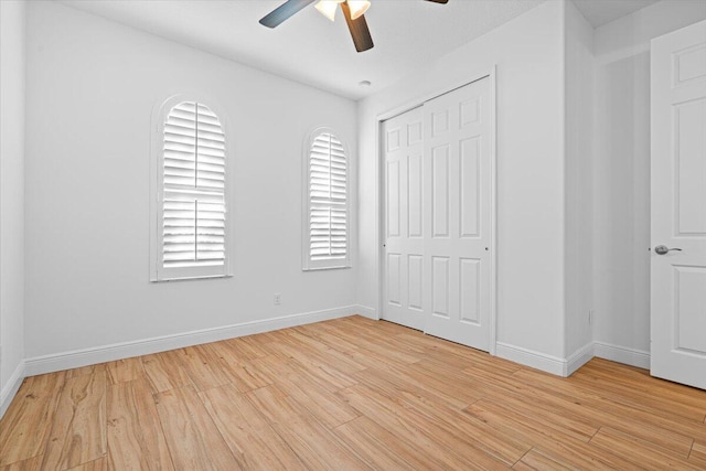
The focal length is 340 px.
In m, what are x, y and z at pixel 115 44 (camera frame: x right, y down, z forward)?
(-2.06, -1.65, 2.95)

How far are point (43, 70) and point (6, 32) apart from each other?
61cm

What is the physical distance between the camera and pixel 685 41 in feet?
7.91

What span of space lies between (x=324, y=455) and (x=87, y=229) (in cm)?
260

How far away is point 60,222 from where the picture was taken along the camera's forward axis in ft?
8.88

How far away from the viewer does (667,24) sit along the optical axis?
2.63m

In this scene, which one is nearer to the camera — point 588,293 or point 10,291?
point 10,291

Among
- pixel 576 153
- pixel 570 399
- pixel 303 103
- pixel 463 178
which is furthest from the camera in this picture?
pixel 303 103

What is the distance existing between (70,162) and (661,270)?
15.2 ft

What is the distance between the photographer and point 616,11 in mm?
2797

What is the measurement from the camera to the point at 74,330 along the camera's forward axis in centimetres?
276

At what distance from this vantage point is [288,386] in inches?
96.0

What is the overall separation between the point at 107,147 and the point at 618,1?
4.32 meters

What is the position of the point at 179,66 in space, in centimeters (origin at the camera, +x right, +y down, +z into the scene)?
(-167, -162, 328)

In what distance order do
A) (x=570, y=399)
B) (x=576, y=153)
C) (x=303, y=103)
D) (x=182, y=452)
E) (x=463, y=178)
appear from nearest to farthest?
(x=182, y=452), (x=570, y=399), (x=576, y=153), (x=463, y=178), (x=303, y=103)

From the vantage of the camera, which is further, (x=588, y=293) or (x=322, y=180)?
(x=322, y=180)

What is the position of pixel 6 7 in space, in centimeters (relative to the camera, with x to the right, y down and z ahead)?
(-215, -141, 211)

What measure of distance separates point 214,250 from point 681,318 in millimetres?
3881

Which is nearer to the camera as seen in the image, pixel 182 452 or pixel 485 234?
pixel 182 452

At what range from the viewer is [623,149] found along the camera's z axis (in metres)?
2.87

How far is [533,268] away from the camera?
2.78 m

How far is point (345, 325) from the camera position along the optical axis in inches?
161

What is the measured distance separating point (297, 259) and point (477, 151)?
230 centimetres
